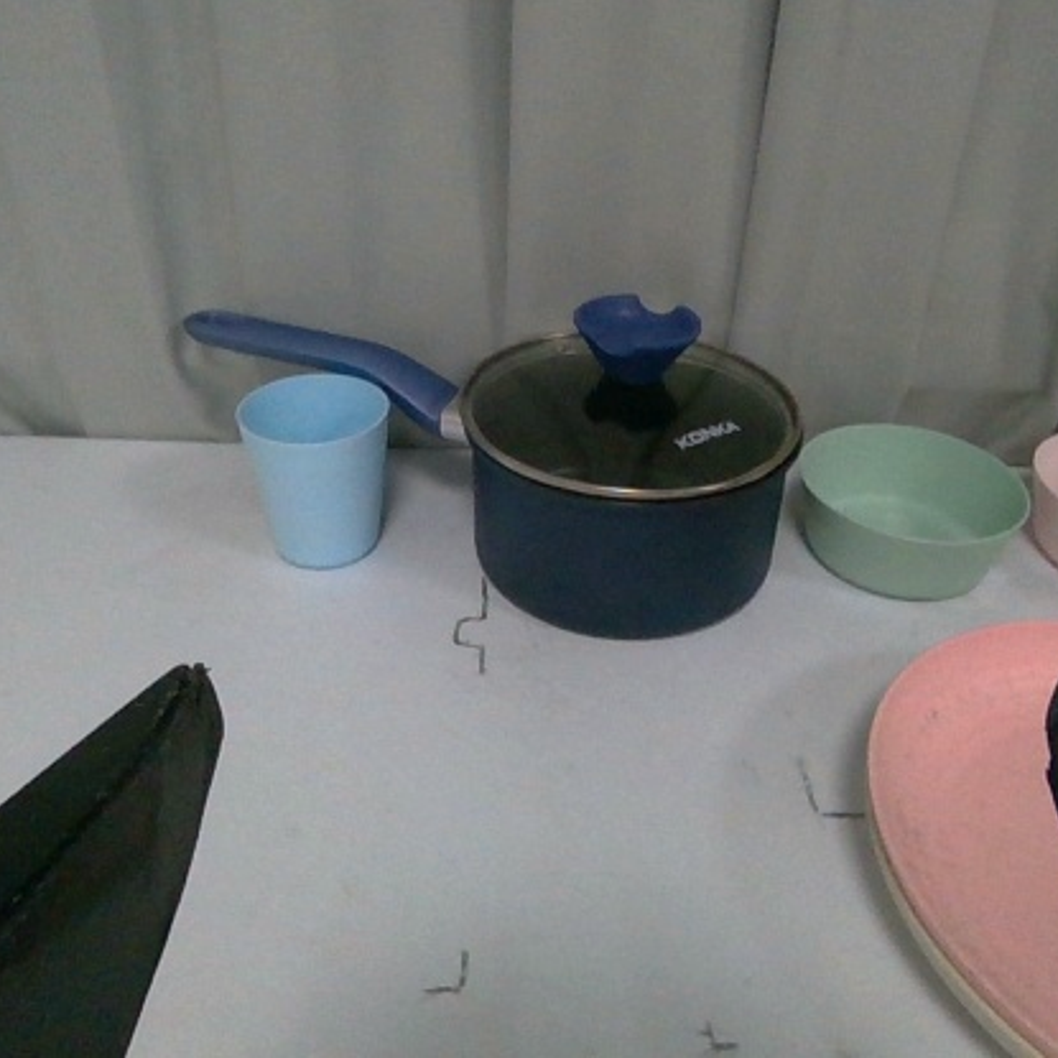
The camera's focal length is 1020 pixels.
Q1. The arm nudges the blue cup directly toward the saucepan. In which image direction does the blue cup move, right or left?
A. right B. left
A1. A

Q2. If I tell you to grab whichever is farther left in the image, which do you take, the blue cup or the saucepan?
A. the saucepan B. the blue cup
A2. B

